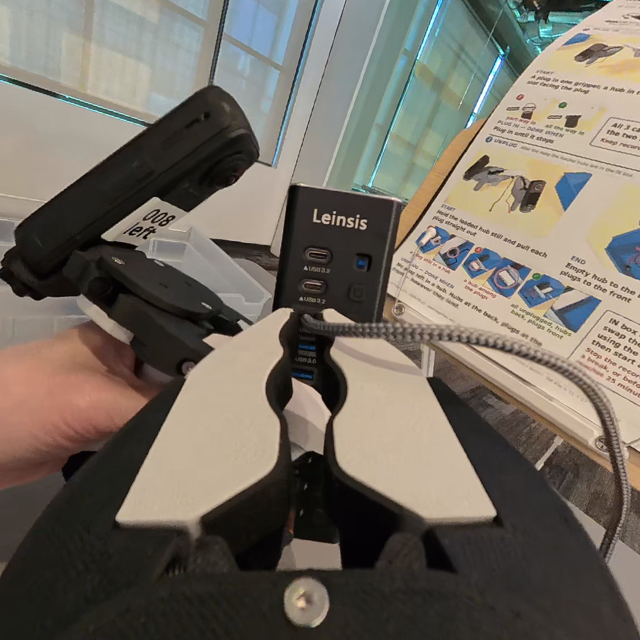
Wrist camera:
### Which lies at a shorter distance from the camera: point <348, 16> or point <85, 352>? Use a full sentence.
Comparing point <348, 16> with point <85, 352>, the nearer to the camera is point <85, 352>.

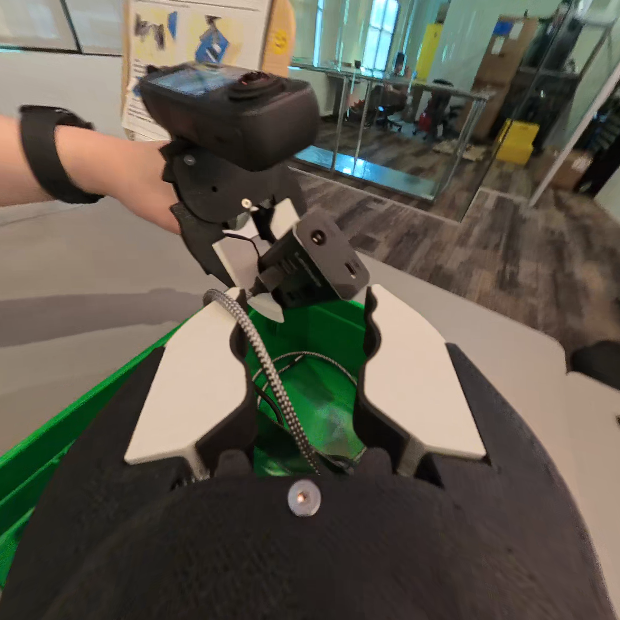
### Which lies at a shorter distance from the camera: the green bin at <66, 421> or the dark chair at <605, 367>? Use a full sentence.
Comparing the green bin at <66, 421> with the dark chair at <605, 367>, the nearer to the camera is the green bin.

